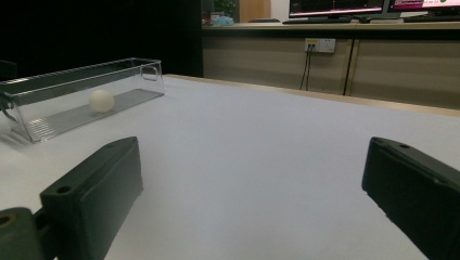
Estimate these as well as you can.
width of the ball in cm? 4.0 centimetres.
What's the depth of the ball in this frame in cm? 39.5 centimetres.
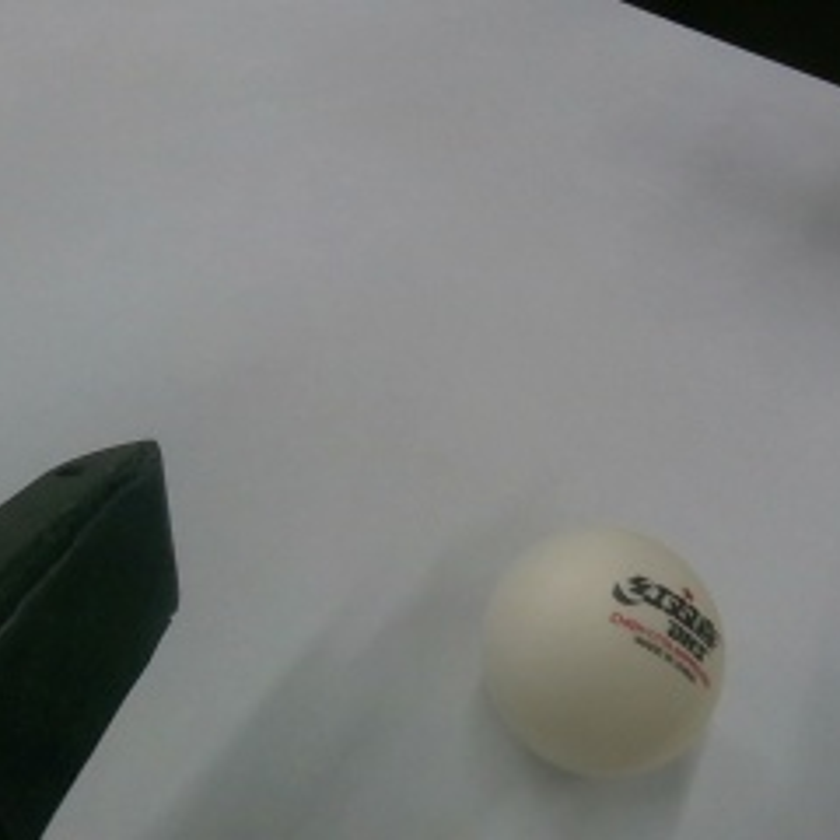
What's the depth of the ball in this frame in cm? 11.5 centimetres.
